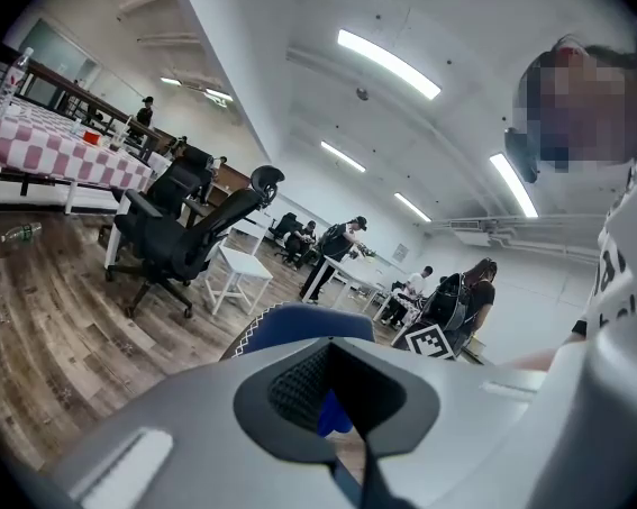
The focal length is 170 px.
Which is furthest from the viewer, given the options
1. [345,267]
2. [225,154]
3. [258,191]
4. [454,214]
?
[225,154]

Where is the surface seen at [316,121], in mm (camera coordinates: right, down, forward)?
(-96, -3413, 3702)

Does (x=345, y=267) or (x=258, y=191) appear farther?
(x=345, y=267)

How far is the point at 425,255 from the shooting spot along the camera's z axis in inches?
196.97

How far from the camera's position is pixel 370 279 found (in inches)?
86.20

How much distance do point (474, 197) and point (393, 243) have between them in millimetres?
2918

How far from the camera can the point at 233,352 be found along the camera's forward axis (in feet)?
0.542

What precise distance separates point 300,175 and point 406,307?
460.7 cm

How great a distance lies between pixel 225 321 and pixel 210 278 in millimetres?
640

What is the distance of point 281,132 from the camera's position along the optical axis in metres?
3.947

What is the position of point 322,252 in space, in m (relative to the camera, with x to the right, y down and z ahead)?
(0.066, -0.035, 2.556)

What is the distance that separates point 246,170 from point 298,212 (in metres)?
2.093

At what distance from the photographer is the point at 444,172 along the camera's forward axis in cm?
286.2

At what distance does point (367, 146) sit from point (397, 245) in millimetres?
3268

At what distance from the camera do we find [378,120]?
2.742 m

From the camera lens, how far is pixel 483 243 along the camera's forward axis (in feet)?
9.740

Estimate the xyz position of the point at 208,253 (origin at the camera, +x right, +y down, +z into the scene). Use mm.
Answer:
(-674, -6, 945)

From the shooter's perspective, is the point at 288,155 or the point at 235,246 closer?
the point at 235,246

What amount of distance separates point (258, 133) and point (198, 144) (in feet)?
10.125

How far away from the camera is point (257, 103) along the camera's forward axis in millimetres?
2457

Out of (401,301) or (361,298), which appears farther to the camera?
(361,298)

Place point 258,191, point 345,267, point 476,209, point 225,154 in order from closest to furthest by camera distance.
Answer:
point 258,191 < point 345,267 < point 476,209 < point 225,154

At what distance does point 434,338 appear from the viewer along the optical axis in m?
0.237
